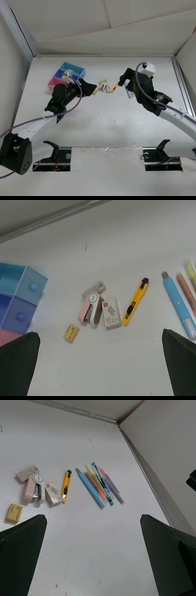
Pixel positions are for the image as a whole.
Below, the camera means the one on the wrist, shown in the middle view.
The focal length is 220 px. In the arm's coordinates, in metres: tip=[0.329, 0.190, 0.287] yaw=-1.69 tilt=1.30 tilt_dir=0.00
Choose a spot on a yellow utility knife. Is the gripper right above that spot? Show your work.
Yellow utility knife: pixel (134, 302)
Going straight down, the gripper lands at: (166, 374)
Gap right in the picture ≈ -0.046 m
Gap up in the picture ≈ 0.138 m
Picture right, in the arm's axes = (cos(yaw), sin(yaw)) = (cos(-1.69), sin(-1.69)) = (-0.119, -0.993)
Picture up, in the arm's axes = (-sin(yaw), cos(yaw)) = (0.993, -0.119)
Move = gap right · picture right + gap up · picture up = -0.046 · (-0.119, -0.993) + 0.138 · (0.993, -0.119) = (0.143, 0.029) m
Target = tip + move = (0.329, 0.190) + (0.143, 0.029) = (0.472, 0.219) m
Distance to move = √(0.143² + 0.029²) = 0.146 m
Lined up (within 0.02 m)? 0.146 ≥ 0.02, so no
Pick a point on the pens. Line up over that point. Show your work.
Pens: pixel (179, 307)
Going straight down, the gripper lands at: (166, 374)
Gap right in the picture ≈ 0.038 m
Gap up in the picture ≈ 0.112 m
Picture right, in the arm's axes = (cos(yaw), sin(yaw)) = (cos(-1.69), sin(-1.69)) = (-0.119, -0.993)
Picture up, in the arm's axes = (-sin(yaw), cos(yaw)) = (0.993, -0.119)
Move = gap right · picture right + gap up · picture up = 0.038 · (-0.119, -0.993) + 0.112 · (0.993, -0.119) = (0.107, -0.051) m
Target = tip + move = (0.329, 0.190) + (0.107, -0.051) = (0.436, 0.139) m
Distance to move = √(0.107² + (-0.051)²) = 0.119 m
Lined up already (within 0.02 m)? 0.119 ≥ 0.02, so no
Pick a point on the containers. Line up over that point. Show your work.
Containers: pixel (14, 312)
Going straight down, the gripper lands at: (166, 374)
Gap right in the picture ≈ -0.304 m
Gap up in the picture ≈ 0.138 m
Picture right, in the arm's axes = (cos(yaw), sin(yaw)) = (cos(-1.69), sin(-1.69)) = (-0.119, -0.993)
Picture up, in the arm's axes = (-sin(yaw), cos(yaw)) = (0.993, -0.119)
Move = gap right · picture right + gap up · picture up = -0.304 · (-0.119, -0.993) + 0.138 · (0.993, -0.119) = (0.173, 0.285) m
Target = tip + move = (0.329, 0.190) + (0.173, 0.285) = (0.502, 0.475) m
Distance to move = √(0.173² + 0.285²) = 0.333 m
Lined up already (within 0.02 m)? 0.333 ≥ 0.02, so no
